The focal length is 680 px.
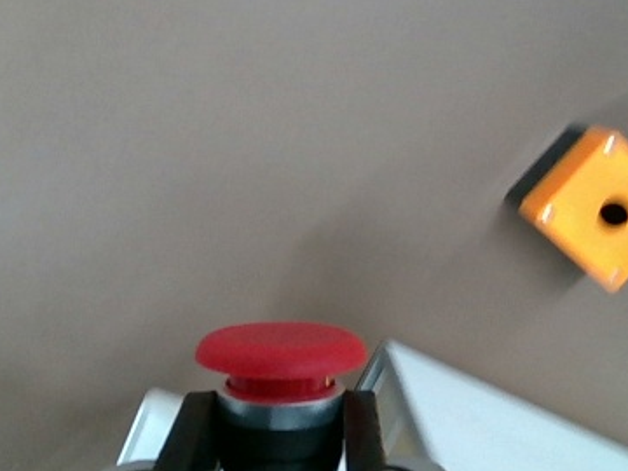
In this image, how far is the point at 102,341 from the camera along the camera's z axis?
51.3 centimetres

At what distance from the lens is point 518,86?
471 millimetres

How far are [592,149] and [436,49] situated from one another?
0.406ft

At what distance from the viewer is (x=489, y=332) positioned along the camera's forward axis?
52.5 cm

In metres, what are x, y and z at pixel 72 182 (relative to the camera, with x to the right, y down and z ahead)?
(-0.170, -0.038, 0.477)

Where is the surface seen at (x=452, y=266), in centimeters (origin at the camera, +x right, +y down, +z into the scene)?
(10.4, 2.2, 50.7)

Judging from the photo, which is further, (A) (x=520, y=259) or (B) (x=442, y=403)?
(A) (x=520, y=259)

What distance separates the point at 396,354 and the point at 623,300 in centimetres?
18.5

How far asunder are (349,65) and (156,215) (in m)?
0.174

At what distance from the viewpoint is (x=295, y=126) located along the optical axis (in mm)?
473

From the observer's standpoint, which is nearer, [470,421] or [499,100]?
[470,421]

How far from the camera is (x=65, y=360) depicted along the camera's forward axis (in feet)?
1.694

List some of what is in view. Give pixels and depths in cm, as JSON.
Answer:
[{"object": "red button", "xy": [281, 353], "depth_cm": 14.9}]

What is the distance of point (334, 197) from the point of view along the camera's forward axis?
0.489 m

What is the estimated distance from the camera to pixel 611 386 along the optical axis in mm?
543

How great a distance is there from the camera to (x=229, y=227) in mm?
492

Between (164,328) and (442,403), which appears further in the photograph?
(164,328)

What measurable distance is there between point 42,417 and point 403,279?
0.295 meters
